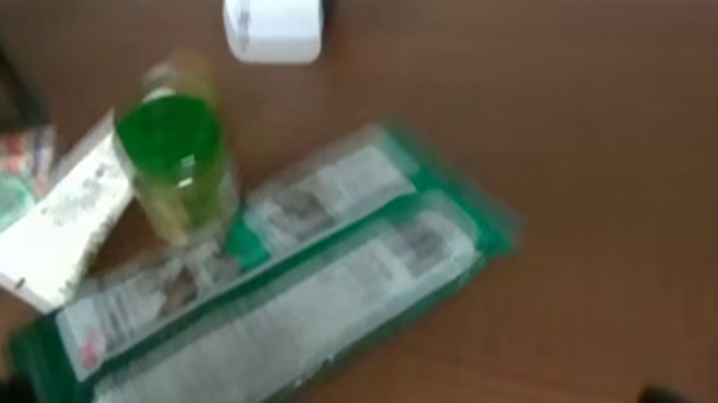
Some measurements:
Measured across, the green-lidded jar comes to six centimetres.
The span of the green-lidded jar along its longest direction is ten centimetres.
